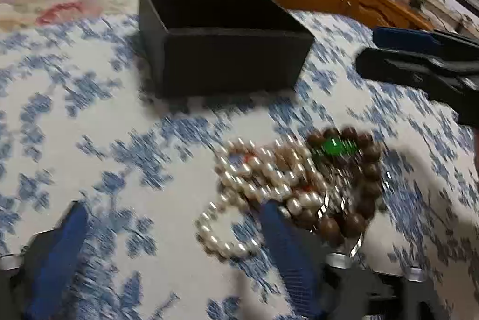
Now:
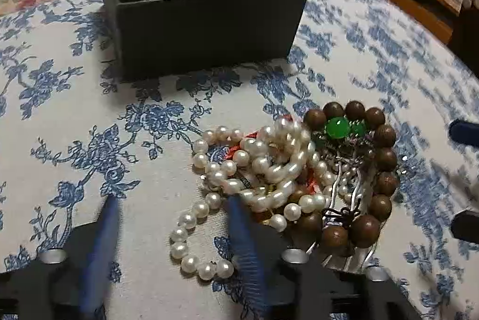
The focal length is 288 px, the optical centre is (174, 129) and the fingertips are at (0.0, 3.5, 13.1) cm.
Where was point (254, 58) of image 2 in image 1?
[267, 87]
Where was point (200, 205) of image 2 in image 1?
[223, 198]
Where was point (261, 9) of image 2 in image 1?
[276, 48]
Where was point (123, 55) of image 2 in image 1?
[164, 76]
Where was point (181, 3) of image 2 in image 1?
[216, 37]
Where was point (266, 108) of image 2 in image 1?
[275, 129]
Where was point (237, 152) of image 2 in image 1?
[252, 160]
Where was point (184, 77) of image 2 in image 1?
[209, 98]
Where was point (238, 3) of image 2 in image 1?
[259, 42]
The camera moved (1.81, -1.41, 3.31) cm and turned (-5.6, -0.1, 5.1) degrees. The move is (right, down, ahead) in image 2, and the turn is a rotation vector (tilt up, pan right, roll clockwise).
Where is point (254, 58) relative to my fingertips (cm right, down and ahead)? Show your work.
Same point in image 1: (267, 87)
Lens distortion: too large to triangulate
Depth ≈ 19.8 cm
Right of the camera ≈ 5.8 cm
Down from the camera ≈ -5.2 cm
Offset = (right, down, depth) − fingertips = (5.8, -5.2, 19.8) − (0.0, 3.5, 13.1) = (5.8, -8.7, 6.7) cm
If I closed now, would that point be between the fingertips? no
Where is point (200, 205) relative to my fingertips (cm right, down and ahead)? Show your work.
Same point in image 1: (223, 198)
Lens distortion: small
Without the rotation = (223, 198) rotated by (5.6, 0.1, -5.1) degrees = (227, 164)
Parallax in y = 164 − 205 = -41 px
Pixels from centre = 164 − 129 = 35 px
Depth = (focal length × move down − pixels from centre × move ahead) / parallax = (288 × (-1.41) − 35 × 3.31) / (-41) = (-406.08 − 115.85) / (-41) = -521.93 / (-41) = 12.7 cm
Right of the camera = (x − centre x) × depth / focal length = (200 − 174) × 12.7 / 288 = 1.1 cm
Down from the camera = (y − centre y) × depth / focal length = (205 − 129) × 12.7 / 288 = 3.4 cm
Offset = (right, down, depth) − fingertips = (1.1, 3.4, 12.7) − (0.0, 3.5, 13.1) = (1.1, -0.1, -0.4) cm
If I closed now, would that point be between the fingertips? yes
